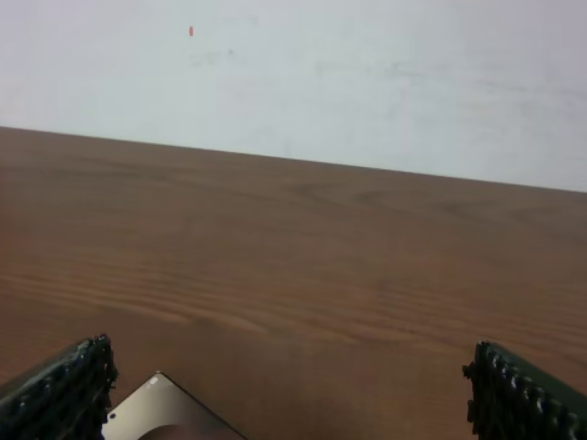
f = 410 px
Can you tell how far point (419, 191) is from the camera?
Depth: 56 cm.
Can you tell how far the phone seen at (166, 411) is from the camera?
Depth: 25 cm.
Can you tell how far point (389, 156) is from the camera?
Depth: 61 cm.
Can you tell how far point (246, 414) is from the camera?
Depth: 26 cm.
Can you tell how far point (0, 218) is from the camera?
Depth: 42 cm.
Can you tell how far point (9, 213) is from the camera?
Depth: 43 cm.
